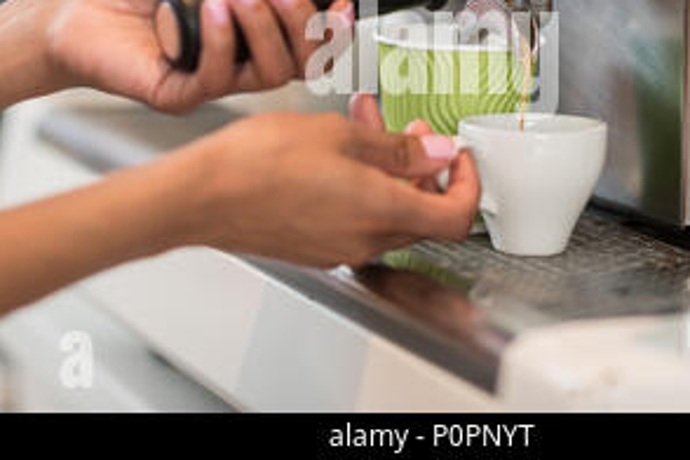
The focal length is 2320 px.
Input: How far is the green paper cup at (442, 76) from where the picture was taken? Reply in plain English.
Output: Maybe 112 centimetres.
Input: Camera distance of the drip tray grate at (611, 275)? Reply in plain English.
Output: 104 centimetres.
Input: What's the range from the camera to the white espresso cup at (533, 174)? Reply in plain English.
Output: It's roughly 104 centimetres from the lens.
Input: Please tell me the depth of the metal drip tray at (477, 275) as seen from the camera. Reply in plain English.
Output: The camera is 103 centimetres from the metal drip tray at (477, 275).
Input: If I'm looking through this camera, how far away is point (491, 106)? Reply in plain English.
Output: 112 centimetres, roughly.
Input: How much distance lies between the metal drip tray at (477, 275) and point (85, 327), point to point? Reply in plain English.
Output: ~39 centimetres
Input: what is distance between the white espresso cup at (533, 174) and point (515, 240)
Reply in plain English.
Output: Approximately 4 centimetres.
Input: Between the green paper cup at (442, 76) and the drip tray grate at (611, 275), what's the distance? Reply in plain English.
Output: Close to 14 centimetres.
